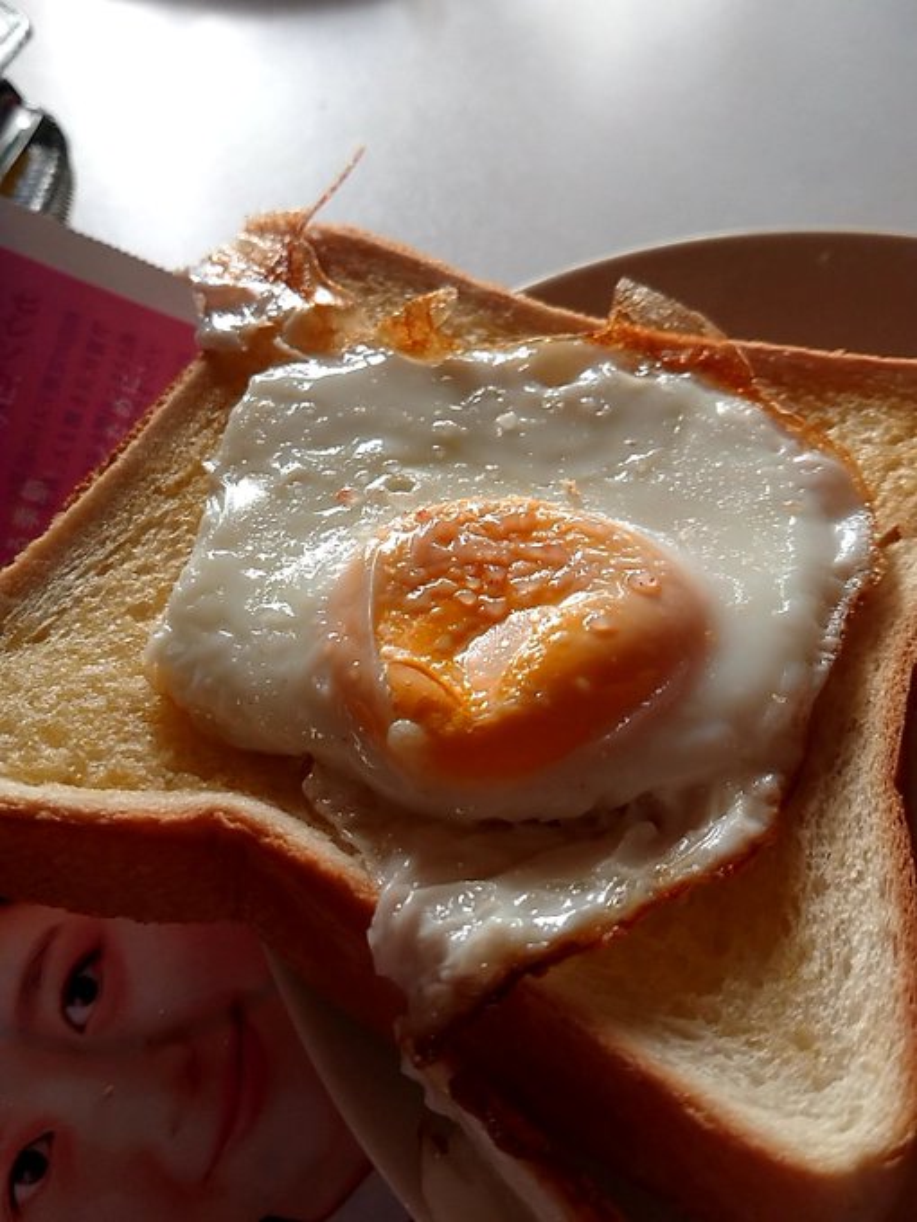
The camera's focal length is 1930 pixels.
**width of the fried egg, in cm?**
8.3

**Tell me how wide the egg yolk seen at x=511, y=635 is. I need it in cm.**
4.5

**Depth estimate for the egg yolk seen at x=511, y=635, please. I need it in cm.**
23.7

